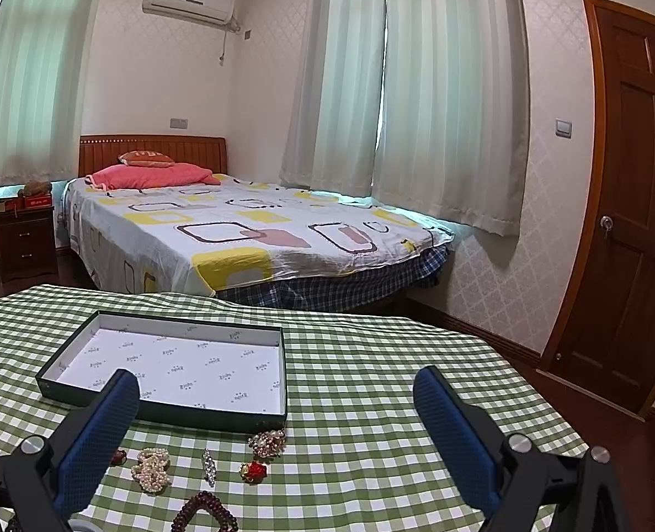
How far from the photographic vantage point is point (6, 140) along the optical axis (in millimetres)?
1406

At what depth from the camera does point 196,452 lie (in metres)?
0.31

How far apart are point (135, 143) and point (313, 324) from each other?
2495 mm

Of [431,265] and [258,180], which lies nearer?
[431,265]

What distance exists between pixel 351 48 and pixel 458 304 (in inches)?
67.21

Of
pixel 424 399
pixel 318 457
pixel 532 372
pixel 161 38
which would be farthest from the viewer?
pixel 161 38

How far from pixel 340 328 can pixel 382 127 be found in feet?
5.34

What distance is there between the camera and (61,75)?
1.57 m

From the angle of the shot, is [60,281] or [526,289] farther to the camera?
[60,281]

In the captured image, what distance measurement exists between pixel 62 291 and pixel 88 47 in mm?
2229

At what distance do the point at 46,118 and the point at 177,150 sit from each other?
121.1cm

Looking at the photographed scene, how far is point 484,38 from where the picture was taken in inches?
52.58

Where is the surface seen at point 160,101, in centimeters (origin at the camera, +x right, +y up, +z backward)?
(-136.6, 144.5, -238.8)

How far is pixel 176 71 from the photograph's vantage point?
2.40 m

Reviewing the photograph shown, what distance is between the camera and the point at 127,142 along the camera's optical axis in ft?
7.28

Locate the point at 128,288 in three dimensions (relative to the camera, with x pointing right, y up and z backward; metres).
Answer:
(-0.662, -0.074, -0.987)

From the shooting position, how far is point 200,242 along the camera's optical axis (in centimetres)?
84.2

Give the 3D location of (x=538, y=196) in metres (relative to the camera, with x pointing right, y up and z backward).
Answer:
(1.079, 0.349, -1.434)

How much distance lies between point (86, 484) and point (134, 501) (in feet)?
0.86

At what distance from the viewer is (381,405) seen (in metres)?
0.44

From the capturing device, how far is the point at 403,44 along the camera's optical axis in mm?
1647

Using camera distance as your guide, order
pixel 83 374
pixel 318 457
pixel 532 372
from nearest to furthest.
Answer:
pixel 318 457
pixel 83 374
pixel 532 372

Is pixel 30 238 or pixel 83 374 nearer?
pixel 83 374
